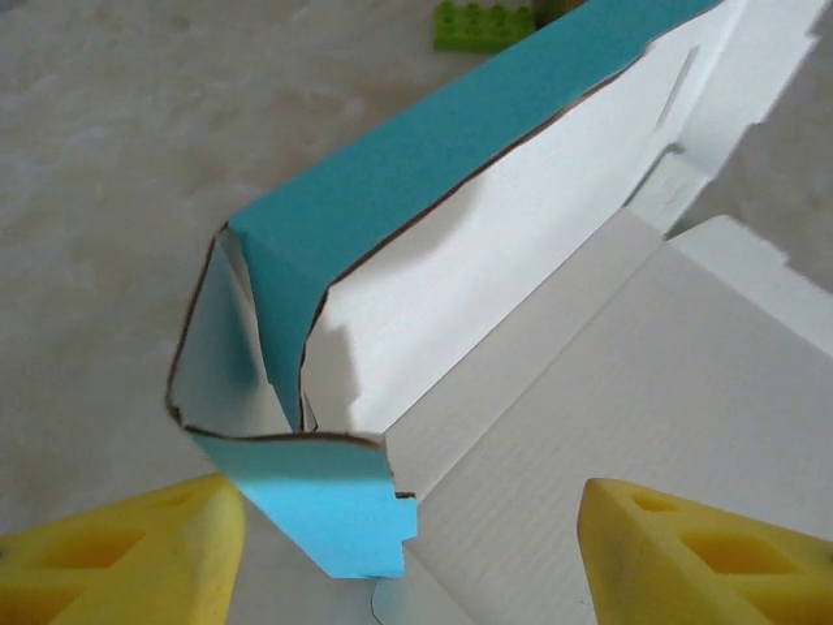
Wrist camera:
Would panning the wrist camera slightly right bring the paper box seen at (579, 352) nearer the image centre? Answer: yes
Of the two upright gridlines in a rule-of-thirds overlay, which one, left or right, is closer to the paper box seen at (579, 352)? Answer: right
